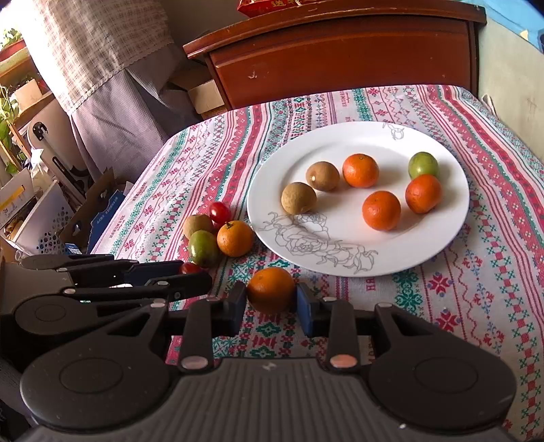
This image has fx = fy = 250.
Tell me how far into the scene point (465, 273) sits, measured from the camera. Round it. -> 5 in
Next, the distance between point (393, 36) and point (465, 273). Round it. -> 13 in
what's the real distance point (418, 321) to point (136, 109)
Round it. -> 25 in
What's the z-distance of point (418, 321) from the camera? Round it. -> 3 in
